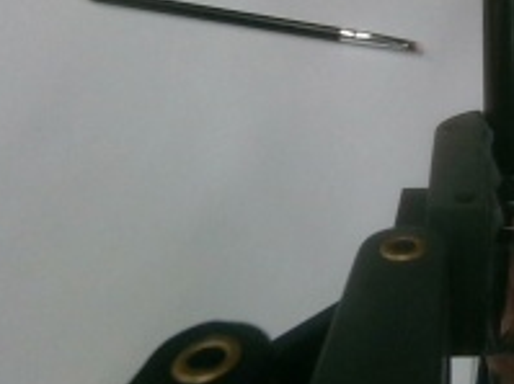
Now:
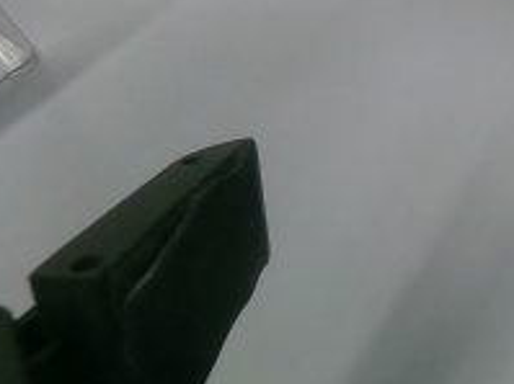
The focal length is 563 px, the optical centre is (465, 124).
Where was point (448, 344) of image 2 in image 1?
out of view
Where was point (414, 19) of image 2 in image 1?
[195, 153]
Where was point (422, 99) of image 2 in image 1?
[213, 245]
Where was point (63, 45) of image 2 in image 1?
out of view
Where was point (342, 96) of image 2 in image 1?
[122, 264]
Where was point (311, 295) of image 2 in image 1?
out of view
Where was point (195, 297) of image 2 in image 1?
on the gripper
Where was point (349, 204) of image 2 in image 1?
out of view
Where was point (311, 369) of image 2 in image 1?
out of view
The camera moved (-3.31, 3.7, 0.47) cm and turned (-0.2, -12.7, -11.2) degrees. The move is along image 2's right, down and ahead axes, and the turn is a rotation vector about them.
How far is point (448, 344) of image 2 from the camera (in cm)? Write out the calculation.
Match in image 1: out of view, so can't triangulate
Depth by eye ≈ 15.6 cm
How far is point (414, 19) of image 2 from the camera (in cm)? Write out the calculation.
Match in image 1: (195, 153)
Lens distortion: small
With the camera's turn undone = (195, 153) rotated by (0.2, 12.7, 11.2) degrees = (335, 112)
Shift in y = 112 − 19 = 93 px
Pixels from centre = 112 − 124 = -12 px
Depth = (focal length × move down − pixels from centre × move ahead) / shift = (563 × 3.7 − (-12) × 0.47) / 93 = (2083.1 − (-5.64)) / 93 = 2088.74 / 93 = 22.5 cm
